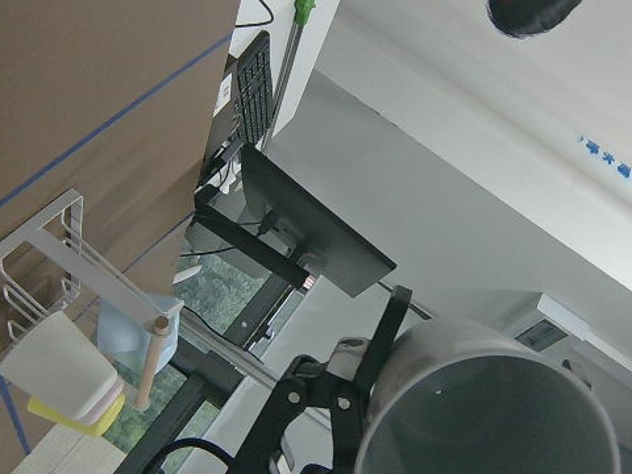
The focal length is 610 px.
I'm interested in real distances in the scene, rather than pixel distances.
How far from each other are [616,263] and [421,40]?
1.233 metres

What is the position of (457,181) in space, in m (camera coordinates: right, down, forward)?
(0.557, -0.220, 2.384)

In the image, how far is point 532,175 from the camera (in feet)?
8.123

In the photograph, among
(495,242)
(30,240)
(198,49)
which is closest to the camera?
(30,240)

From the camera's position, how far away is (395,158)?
2367 millimetres

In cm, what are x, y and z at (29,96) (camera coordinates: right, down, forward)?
(-22.3, -11.0, 48.7)

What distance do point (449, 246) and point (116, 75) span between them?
2.067 meters

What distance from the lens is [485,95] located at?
102.33 inches

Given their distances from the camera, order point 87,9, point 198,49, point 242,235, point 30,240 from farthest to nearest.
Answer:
point 242,235, point 198,49, point 30,240, point 87,9

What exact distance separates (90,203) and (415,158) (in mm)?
1836

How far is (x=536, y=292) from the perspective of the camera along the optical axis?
2.481 metres

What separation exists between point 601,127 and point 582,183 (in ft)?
0.909

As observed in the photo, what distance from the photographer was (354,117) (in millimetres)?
2420

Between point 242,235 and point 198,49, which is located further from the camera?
point 242,235

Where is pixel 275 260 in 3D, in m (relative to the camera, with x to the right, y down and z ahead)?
(-0.071, 0.041, 1.097)

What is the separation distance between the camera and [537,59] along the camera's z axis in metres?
2.496

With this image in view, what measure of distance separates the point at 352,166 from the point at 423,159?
28.3 centimetres

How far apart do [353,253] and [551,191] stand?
161.3 centimetres

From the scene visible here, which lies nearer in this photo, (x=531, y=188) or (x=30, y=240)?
(x=30, y=240)

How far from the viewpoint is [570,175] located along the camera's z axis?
2.512 meters

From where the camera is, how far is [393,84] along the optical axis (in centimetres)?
251.6

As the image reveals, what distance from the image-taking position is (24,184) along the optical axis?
0.551 m

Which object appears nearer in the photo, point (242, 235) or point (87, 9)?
point (87, 9)
